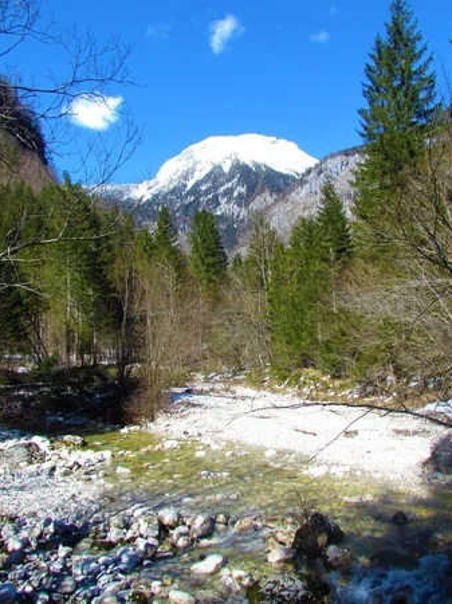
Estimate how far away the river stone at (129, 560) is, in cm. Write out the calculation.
Edge pixels: (118, 560), (142, 560)
Physical size ≈ 25.9 cm
Size in the image = 142 - 118 = 24 px
Focal length ≈ 490 px
Distance = focal length · physical size / size in the image = 490 · 25.9 / 24 = 528.8 cm
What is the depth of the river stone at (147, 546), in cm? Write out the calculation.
Edge pixels: (134, 546), (158, 546)
Physical size ≈ 28.4 cm
Size in the image = 158 - 134 = 24 px
Distance = focal length · physical size / size in the image = 490 · 28.4 / 24 = 579.8 cm
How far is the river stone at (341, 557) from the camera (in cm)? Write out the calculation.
Edge pixels: (325, 556), (353, 556)
Physical size ≈ 29.6 cm
Size in the image = 353 - 325 = 28 px
Distance = focal length · physical size / size in the image = 490 · 29.6 / 28 = 518.0 cm
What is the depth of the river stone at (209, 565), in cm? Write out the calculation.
Edge pixels: (193, 573), (222, 555)
Physical size ≈ 35.8 cm
Size in the image = √((222 - 193)² + (573 - 555)²) = 34 px
Distance = focal length · physical size / size in the image = 490 · 35.8 / 34 = 515.9 cm
